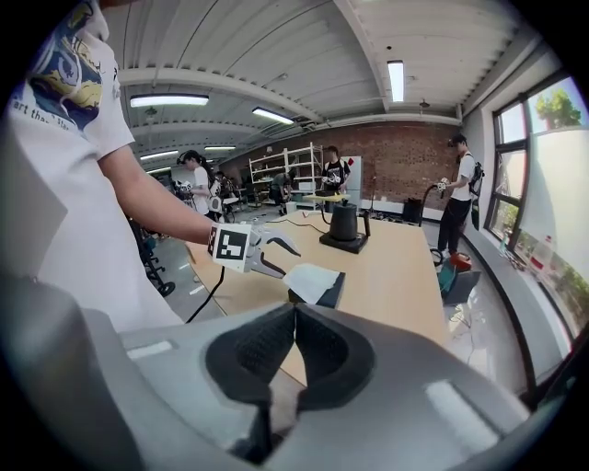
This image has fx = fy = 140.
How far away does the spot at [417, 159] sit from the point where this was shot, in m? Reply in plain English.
Roughly 2.44 m.

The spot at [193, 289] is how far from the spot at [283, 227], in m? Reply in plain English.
About 1.44 m, straight-line.

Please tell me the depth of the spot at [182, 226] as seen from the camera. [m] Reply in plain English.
The camera is 0.27 m from the spot at [182, 226].

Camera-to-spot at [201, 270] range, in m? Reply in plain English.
Somewhere near 0.50 m.

